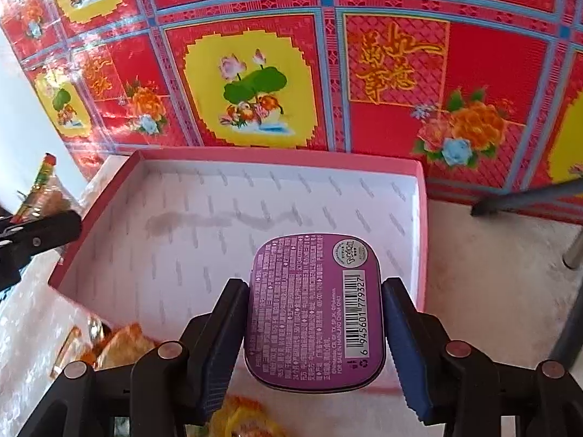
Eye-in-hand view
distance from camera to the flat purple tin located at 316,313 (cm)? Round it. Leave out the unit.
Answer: 10
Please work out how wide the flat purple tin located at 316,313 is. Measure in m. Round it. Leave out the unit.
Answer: 0.04
